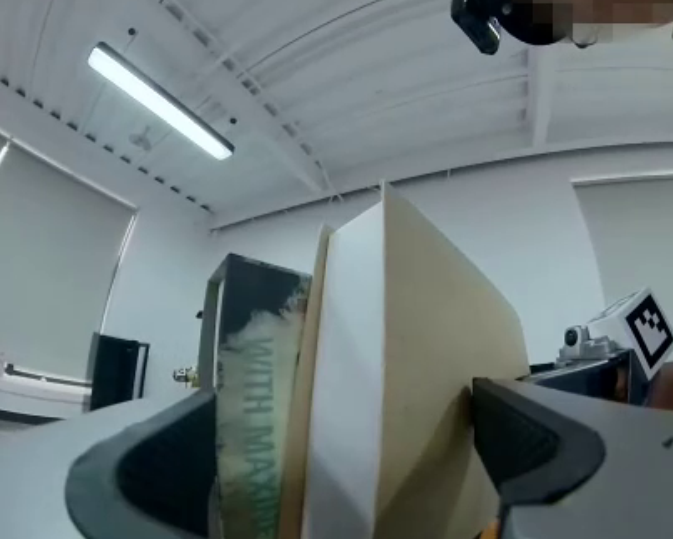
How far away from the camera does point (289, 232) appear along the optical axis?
268.7 centimetres

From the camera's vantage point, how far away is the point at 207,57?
4.002 ft

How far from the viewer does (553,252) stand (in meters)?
1.403

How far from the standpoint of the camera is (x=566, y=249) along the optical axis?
4.451ft

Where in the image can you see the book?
[391, 396]

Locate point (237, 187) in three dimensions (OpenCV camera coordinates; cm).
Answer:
(-114.2, -93.9, 272.9)

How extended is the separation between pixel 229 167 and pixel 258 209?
0.595 m

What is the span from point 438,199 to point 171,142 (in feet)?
8.337

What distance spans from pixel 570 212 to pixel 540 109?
768 mm

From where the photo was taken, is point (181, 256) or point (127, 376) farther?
point (181, 256)

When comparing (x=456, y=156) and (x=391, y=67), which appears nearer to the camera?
(x=391, y=67)

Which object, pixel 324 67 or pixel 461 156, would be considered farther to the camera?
pixel 461 156

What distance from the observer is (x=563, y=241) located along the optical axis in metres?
1.382

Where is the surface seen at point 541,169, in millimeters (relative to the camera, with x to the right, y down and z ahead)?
(1624, -786, 1566)

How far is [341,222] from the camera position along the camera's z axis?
2.378m

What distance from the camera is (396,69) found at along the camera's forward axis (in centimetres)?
130.2

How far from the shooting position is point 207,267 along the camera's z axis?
333.6 cm

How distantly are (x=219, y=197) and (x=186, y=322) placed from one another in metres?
1.677
